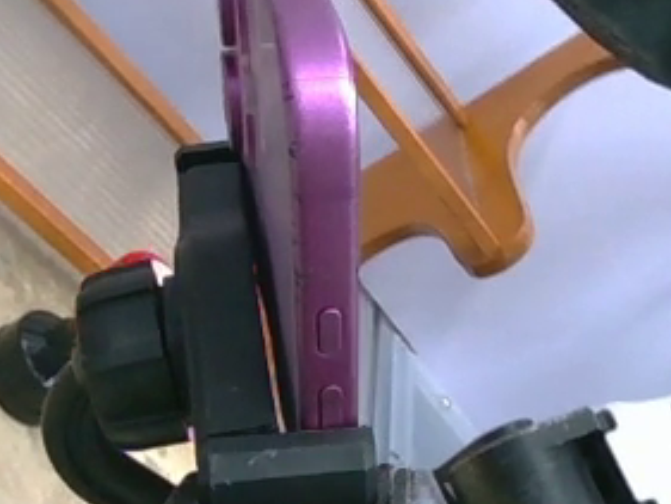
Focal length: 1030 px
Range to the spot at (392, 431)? I'd say 69.2 cm.
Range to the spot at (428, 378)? I'd say 80.9 cm.
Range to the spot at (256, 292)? I'd say 15.0 cm.
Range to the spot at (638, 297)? I'd say 77.6 cm.
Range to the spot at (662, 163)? I'd say 71.9 cm.
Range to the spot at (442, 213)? I'd say 52.5 cm.
